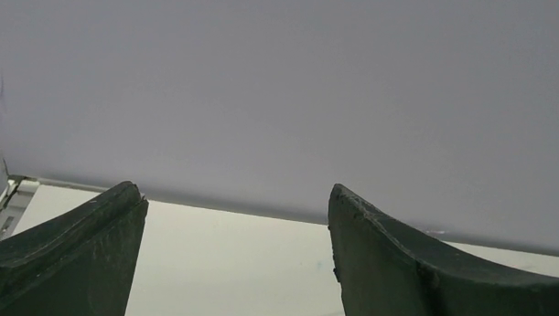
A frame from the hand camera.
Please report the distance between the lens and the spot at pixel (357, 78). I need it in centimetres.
around 48.1 centimetres
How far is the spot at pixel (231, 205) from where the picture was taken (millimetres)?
around 643 millimetres
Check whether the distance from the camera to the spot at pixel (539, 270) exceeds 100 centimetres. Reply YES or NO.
NO
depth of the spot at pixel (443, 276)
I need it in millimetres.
around 65 millimetres
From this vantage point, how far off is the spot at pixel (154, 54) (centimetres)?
around 44.9 centimetres
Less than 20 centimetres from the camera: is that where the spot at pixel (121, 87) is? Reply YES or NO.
NO
